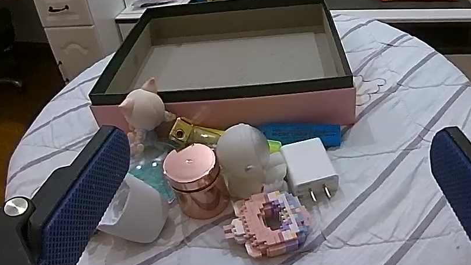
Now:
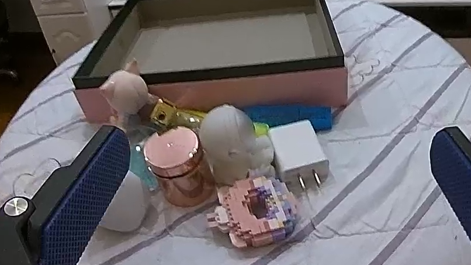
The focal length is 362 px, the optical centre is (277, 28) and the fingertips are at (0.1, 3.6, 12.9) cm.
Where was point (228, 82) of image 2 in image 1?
[241, 101]
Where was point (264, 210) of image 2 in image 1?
[278, 223]
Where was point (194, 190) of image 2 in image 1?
[211, 203]
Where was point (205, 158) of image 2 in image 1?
[222, 173]
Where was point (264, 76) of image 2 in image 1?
[276, 96]
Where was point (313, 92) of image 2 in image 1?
[323, 110]
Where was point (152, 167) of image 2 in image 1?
[171, 181]
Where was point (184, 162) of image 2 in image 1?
[202, 177]
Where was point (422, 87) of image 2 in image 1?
[427, 106]
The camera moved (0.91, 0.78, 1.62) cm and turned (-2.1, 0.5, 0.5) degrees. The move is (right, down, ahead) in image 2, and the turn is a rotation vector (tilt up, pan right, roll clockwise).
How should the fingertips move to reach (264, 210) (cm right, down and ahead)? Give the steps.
Match in image 1: (278, 223)
Lens distortion: too large to triangulate
Depth by eye ≈ 22.6 cm
Right of the camera ≈ -0.9 cm
Down from the camera ≈ 12.5 cm
Offset = (right, down, depth) - fingertips = (-0.9, 12.5, 22.6) - (0.1, 3.6, 12.9) = (-1.0, 8.9, 9.7) cm
Between the fingers? no
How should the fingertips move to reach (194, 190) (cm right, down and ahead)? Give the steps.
Match in image 1: (211, 203)
Lens distortion: too large to triangulate
Depth by eye ≈ 25.1 cm
Right of the camera ≈ -6.3 cm
Down from the camera ≈ 12.4 cm
Offset = (right, down, depth) - fingertips = (-6.3, 12.4, 25.1) - (0.1, 3.6, 12.9) = (-6.4, 8.8, 12.2) cm
Between the fingers? no
